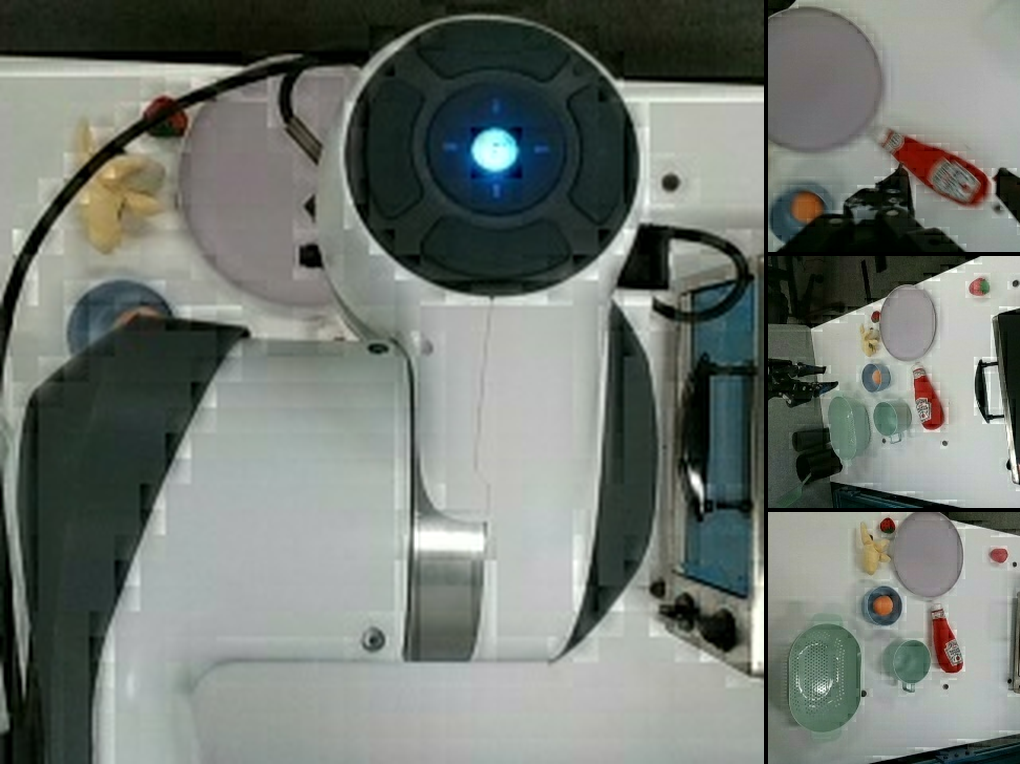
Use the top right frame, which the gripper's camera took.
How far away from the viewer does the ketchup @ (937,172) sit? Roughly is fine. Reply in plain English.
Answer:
The depth of the ketchup @ (937,172) is 503 mm.
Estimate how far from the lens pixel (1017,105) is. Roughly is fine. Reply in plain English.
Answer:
The range from the camera to pixel (1017,105) is 548 mm.
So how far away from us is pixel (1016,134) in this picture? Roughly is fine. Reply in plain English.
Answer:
The camera's distance to pixel (1016,134) comes out to 546 mm.
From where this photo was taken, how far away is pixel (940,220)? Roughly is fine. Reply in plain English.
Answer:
Judging by eye, pixel (940,220) is 545 mm from the camera.
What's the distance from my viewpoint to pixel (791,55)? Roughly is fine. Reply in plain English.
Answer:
Measured from the camera, pixel (791,55) is 521 mm away.
